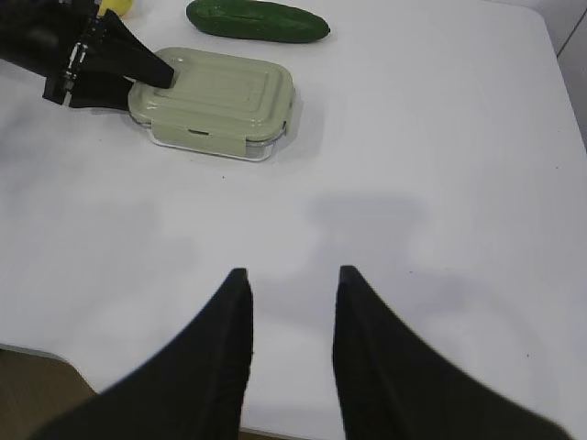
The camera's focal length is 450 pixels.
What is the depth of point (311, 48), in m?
0.562
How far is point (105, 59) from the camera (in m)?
0.372
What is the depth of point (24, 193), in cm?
40.8
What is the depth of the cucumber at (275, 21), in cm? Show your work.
Physical size ≈ 17.1 cm
Opposite edges: (187, 14), (327, 26)
Size in the image = √((327 - 187)² + (26 - 14)²) = 141 px
Distance from the camera = focal length × physical size / size in the image = 450 × 17.1 / 141 = 54.6 cm
